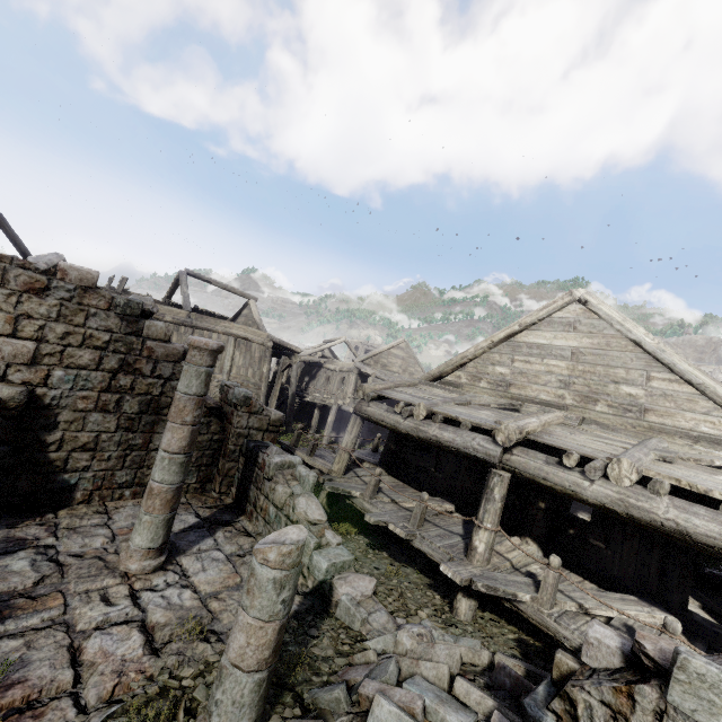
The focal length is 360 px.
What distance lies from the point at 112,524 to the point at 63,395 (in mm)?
2697

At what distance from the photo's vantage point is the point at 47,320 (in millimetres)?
6742

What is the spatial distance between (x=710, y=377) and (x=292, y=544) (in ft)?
26.7

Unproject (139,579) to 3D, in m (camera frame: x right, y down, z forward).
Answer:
(-3.59, 3.53, 5.84)

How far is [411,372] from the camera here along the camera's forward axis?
30.5 m

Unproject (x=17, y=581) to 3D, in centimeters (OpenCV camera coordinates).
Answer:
(-491, 315, 516)

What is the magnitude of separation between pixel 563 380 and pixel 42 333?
11096 millimetres

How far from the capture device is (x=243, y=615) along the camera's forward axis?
141 inches

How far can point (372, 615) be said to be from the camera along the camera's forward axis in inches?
238

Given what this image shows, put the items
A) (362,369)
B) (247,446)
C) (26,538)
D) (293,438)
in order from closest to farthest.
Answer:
(26,538)
(247,446)
(293,438)
(362,369)

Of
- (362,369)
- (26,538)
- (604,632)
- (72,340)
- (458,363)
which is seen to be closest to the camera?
(604,632)

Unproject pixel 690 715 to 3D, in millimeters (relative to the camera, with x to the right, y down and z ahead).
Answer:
(2785, 2995, 3047)

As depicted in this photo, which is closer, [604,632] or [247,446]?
[604,632]

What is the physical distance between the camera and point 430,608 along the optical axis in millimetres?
6746

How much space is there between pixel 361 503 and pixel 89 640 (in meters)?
5.61

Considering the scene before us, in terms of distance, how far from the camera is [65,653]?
4.27 metres

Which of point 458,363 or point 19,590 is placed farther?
point 458,363

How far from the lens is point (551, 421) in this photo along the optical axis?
782cm

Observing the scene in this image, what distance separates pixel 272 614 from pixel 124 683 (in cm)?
224

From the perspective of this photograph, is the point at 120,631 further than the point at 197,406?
No

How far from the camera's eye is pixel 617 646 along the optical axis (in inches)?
150

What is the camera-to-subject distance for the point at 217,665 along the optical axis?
15.1 feet

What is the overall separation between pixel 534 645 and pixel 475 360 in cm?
673
